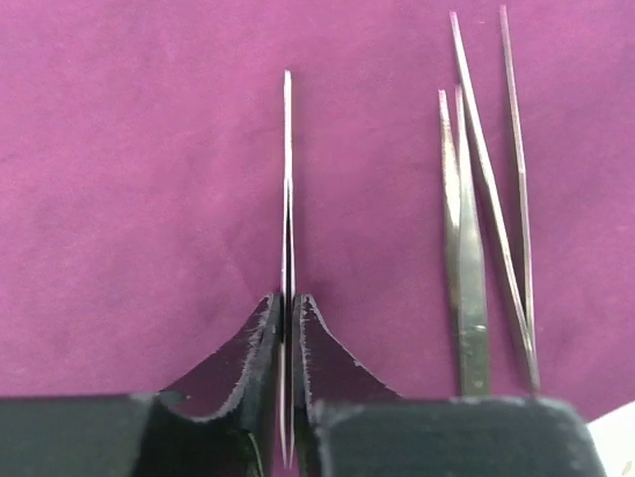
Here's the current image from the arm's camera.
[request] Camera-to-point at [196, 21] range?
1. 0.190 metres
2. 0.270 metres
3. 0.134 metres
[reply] 3.
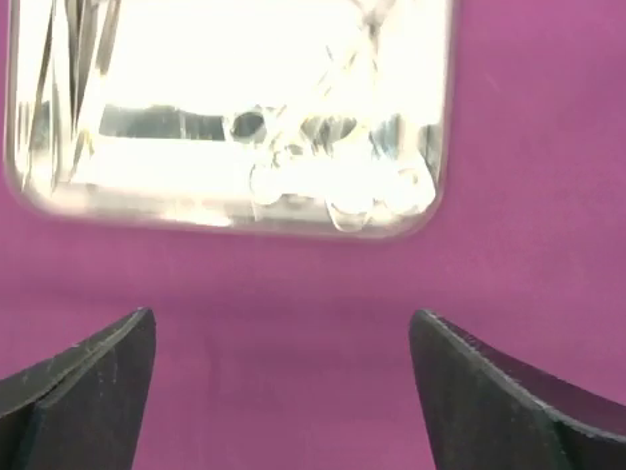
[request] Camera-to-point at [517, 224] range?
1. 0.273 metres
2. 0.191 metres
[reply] 1.
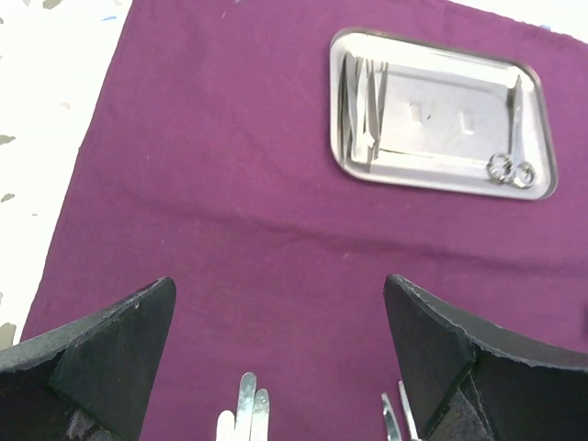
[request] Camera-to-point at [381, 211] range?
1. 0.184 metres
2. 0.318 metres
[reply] 2.
